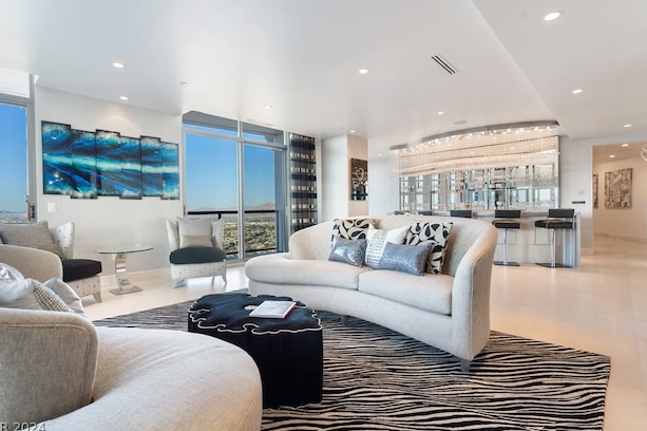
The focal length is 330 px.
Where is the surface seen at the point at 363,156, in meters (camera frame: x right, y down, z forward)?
(0.94, -1.37, 7.83)

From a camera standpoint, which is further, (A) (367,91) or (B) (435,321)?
(A) (367,91)

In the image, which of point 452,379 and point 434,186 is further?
point 434,186

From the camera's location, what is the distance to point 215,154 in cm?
634

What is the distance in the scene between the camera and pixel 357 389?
1.98 m

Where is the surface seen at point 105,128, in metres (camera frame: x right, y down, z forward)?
(-3.17, -1.26, 4.78)

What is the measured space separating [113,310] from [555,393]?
12.9 ft

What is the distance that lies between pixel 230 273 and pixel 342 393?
13.5 ft

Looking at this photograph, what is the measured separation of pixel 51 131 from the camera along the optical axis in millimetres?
4288

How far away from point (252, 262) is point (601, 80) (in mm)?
4412

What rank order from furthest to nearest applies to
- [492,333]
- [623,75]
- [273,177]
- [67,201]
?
[273,177]
[67,201]
[623,75]
[492,333]

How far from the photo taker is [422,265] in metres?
2.70

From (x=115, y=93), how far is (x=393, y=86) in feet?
12.2

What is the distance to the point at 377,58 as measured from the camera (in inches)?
138

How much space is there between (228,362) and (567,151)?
899 centimetres

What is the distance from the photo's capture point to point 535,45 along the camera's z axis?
2982mm

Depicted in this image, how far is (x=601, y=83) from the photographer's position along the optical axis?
155 inches

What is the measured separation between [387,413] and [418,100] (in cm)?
436

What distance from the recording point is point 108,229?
481 centimetres

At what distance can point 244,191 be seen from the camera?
673 centimetres

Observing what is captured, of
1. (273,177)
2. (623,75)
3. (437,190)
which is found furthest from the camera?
(437,190)

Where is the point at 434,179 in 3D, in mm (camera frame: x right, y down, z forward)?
(2938, -966, 8919)
